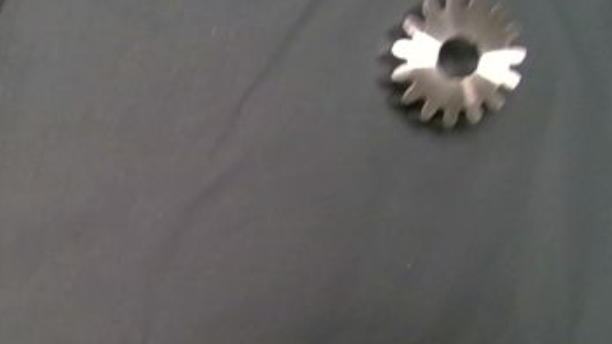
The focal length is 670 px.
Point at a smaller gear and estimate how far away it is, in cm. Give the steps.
Location: (460, 55)
Endpoints: (411, 104), (504, 11)
Span in the image = √((504 - 411)² + (104 - 11)²) = 132 px
True span ≈ 5.8 cm
Distance = focal length · true span / span in the image = 670 · 5.8 / 132 = 29.4 cm
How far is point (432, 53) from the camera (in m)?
0.289
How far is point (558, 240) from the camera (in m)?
0.312
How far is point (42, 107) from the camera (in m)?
0.297
